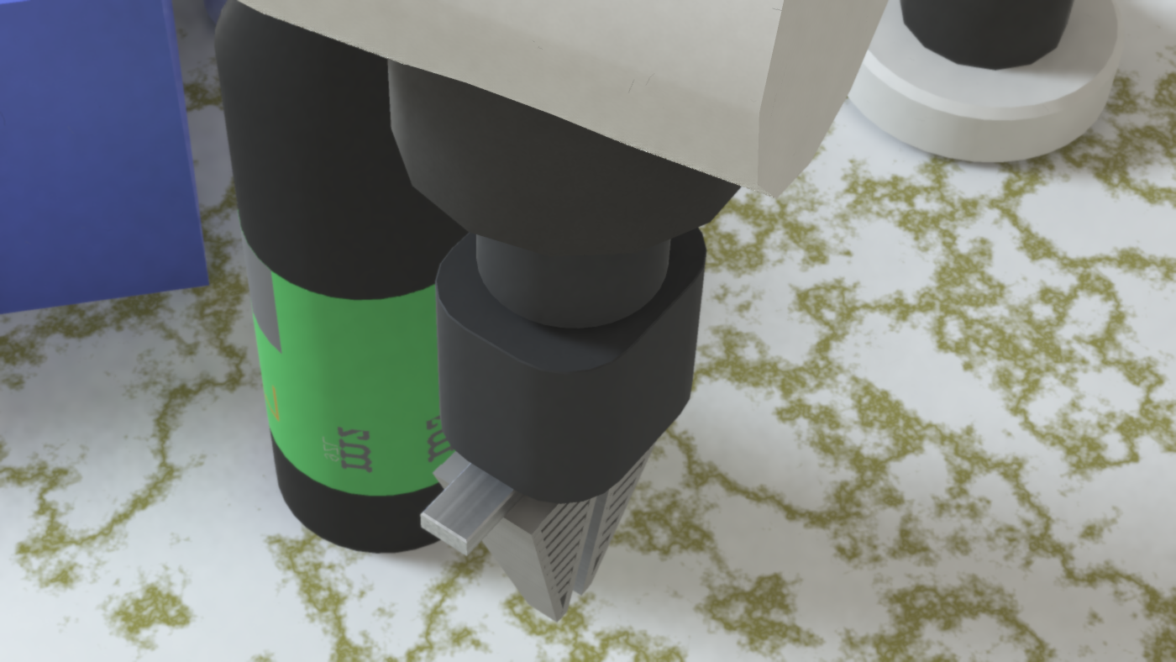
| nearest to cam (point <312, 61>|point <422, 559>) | point <312, 61> |
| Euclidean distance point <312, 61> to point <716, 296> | 0.31 m |
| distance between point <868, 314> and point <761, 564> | 0.14 m |
